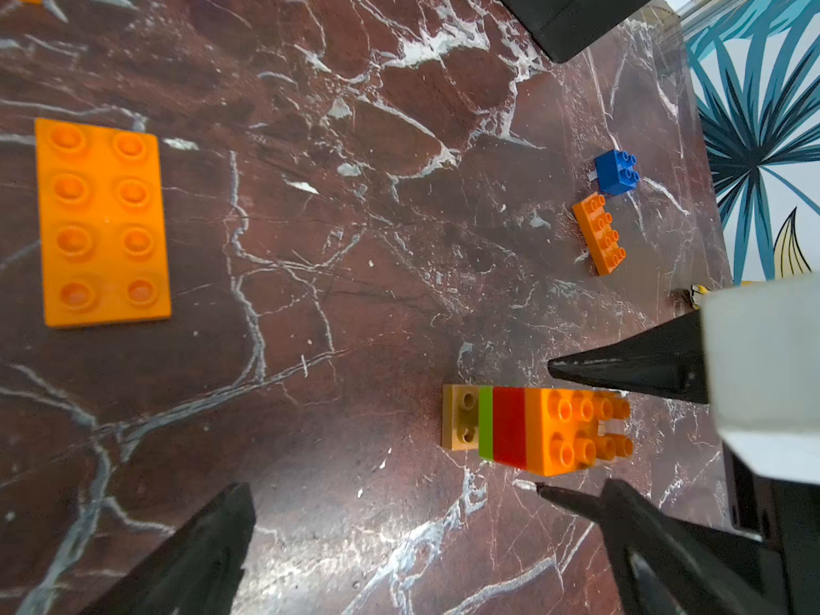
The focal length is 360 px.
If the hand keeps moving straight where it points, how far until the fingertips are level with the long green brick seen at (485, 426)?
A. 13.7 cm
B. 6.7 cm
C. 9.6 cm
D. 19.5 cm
B.

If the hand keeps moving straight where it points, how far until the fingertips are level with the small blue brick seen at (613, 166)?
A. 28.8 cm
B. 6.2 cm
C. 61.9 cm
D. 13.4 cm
A.

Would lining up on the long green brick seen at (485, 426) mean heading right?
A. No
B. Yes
B.

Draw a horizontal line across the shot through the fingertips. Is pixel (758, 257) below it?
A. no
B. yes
A.

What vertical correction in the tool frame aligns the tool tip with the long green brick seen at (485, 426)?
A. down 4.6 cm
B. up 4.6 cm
A.

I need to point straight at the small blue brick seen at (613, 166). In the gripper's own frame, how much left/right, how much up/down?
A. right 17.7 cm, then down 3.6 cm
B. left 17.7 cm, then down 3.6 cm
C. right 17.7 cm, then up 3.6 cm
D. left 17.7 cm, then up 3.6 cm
C.

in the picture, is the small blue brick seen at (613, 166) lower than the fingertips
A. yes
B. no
B.

